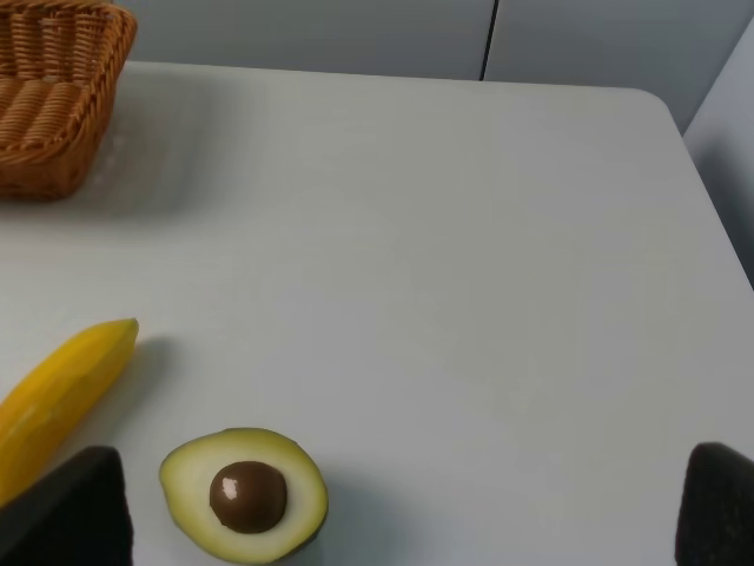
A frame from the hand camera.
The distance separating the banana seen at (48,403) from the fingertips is 0.313 metres.
